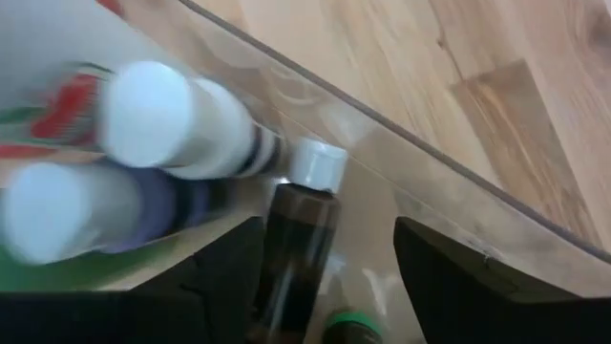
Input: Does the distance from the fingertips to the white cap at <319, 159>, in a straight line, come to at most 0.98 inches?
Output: no
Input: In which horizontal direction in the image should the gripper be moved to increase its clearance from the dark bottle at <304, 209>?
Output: right
